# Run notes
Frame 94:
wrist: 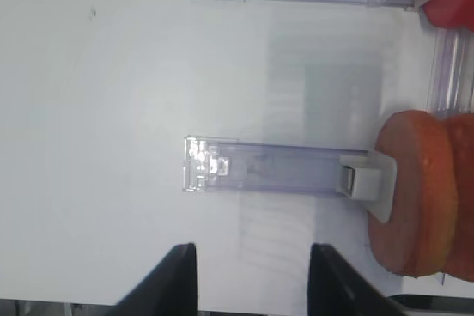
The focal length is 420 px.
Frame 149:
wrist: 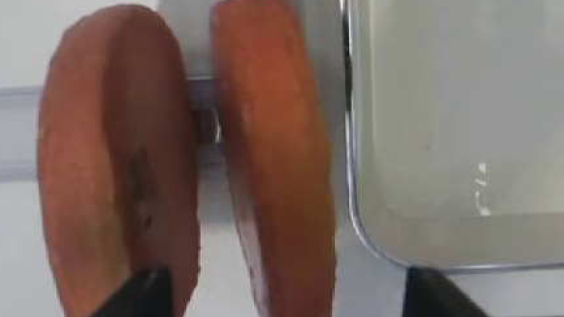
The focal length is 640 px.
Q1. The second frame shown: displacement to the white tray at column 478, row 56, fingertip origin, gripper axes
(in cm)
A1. Go 6.8 centimeters to the right, 1.7 centimeters up and 11.7 centimeters forward.

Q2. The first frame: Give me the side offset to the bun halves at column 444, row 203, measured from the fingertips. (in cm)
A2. Close to 8.9 centimeters to the right.

